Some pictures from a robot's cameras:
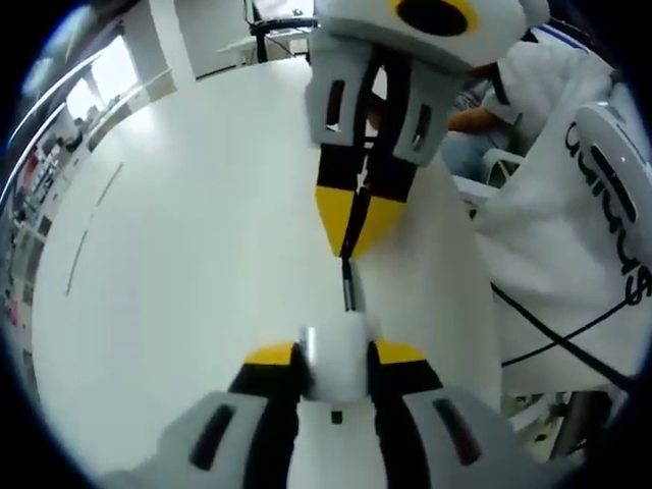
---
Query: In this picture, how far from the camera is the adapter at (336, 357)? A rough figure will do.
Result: 94 mm
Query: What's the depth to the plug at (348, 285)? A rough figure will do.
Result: 138 mm
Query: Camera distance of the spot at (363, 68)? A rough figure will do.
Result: 78 mm
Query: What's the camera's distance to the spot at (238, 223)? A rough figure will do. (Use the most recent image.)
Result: 174 mm
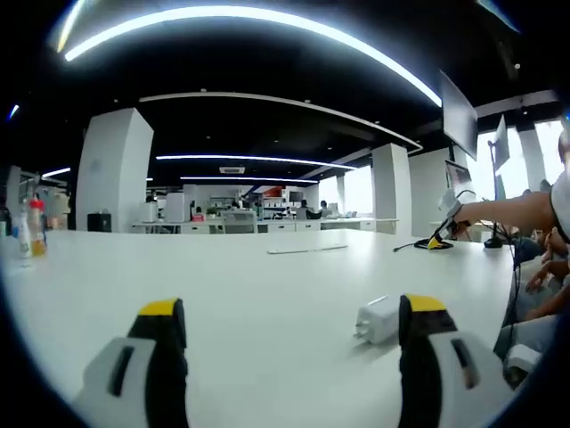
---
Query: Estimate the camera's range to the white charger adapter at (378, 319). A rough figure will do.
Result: 135 mm
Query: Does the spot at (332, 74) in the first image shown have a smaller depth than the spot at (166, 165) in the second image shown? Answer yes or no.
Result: yes
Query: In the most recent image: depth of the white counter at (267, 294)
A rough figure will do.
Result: 280 mm
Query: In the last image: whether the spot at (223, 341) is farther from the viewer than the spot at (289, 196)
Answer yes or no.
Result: no
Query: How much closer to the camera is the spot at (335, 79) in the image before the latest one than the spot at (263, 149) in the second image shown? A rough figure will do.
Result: 4746 mm
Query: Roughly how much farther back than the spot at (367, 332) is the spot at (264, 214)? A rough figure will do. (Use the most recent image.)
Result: 5521 mm
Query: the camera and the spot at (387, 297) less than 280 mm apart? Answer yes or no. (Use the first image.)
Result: yes
